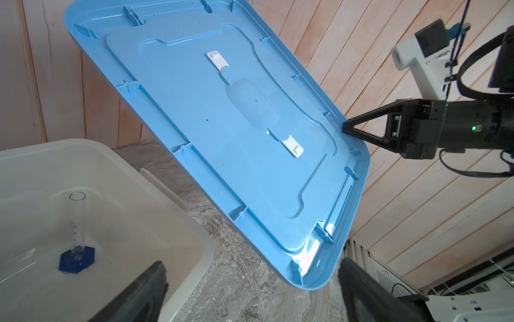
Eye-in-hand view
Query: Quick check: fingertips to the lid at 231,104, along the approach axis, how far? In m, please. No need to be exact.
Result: I'd say 0.15 m.
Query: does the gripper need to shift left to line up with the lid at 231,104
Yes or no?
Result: Yes
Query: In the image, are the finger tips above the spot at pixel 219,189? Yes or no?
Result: No.
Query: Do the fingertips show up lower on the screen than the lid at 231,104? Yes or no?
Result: Yes.
